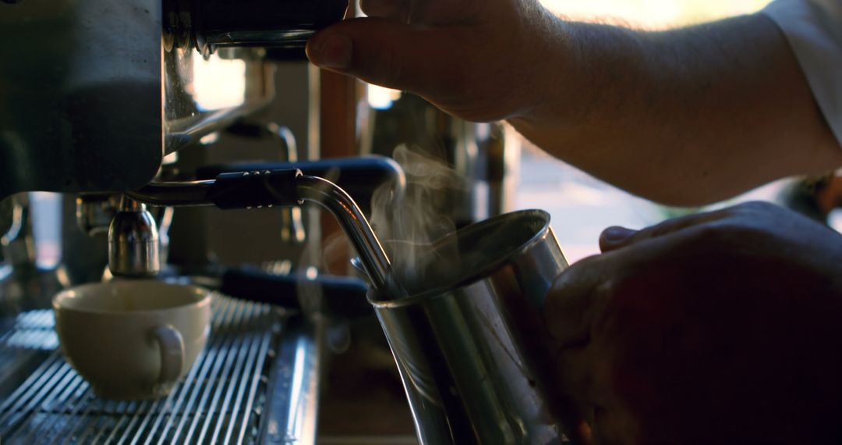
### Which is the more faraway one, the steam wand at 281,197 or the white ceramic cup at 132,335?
The white ceramic cup is farther.

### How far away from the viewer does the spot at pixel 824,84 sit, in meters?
That's 1.008 meters.

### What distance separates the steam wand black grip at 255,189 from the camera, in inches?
22.3 inches from the camera.

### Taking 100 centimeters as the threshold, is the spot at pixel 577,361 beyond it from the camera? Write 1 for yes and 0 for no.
0

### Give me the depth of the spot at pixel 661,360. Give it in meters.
Roughly 0.537 meters from the viewpoint.

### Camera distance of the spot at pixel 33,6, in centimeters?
The spot at pixel 33,6 sits about 50.9 centimeters away.

